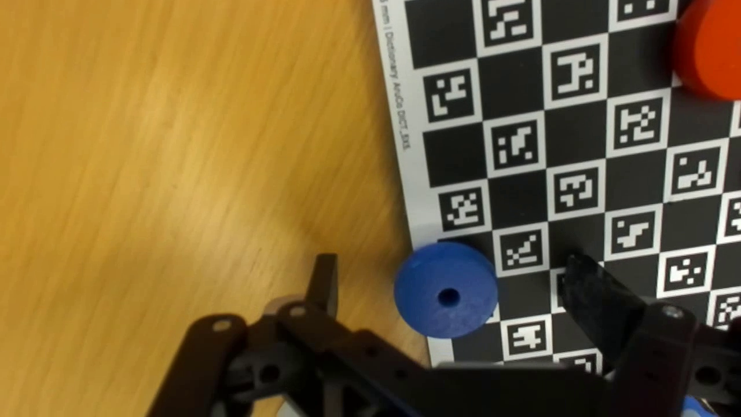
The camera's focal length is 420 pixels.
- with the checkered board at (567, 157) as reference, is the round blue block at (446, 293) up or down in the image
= down
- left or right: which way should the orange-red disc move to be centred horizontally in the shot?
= left
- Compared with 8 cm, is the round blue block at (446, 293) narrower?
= Yes.
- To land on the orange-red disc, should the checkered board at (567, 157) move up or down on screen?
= up
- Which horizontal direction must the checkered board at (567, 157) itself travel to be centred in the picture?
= left
